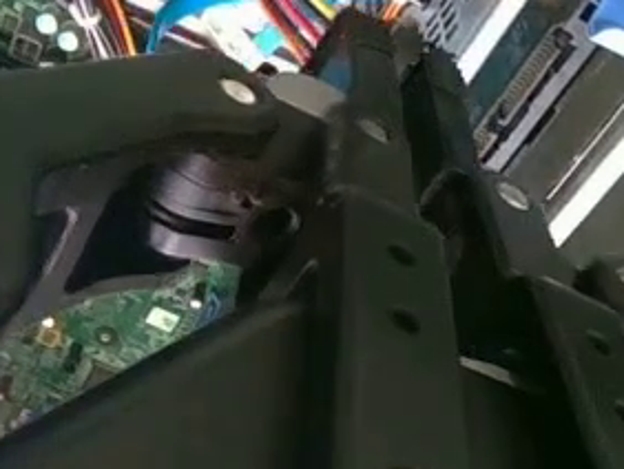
From the lens, pixel (160, 100) is about 10 centimetres away.
From where the picture was taken, pixel (394, 82) is about 14 centimetres away.
The vector from pixel (160, 100) to pixel (23, 262) has a length of 3 centimetres.
Between pixel (295, 138) and pixel (408, 421), the object deeper in the scene is pixel (295, 138).
The distance from the camera to pixel (231, 332) is 8 centimetres.
Pixel (394, 82) and pixel (408, 421) are 8 centimetres apart.
The distance separating pixel (231, 332) and pixel (534, 467) is roughly 3 centimetres.
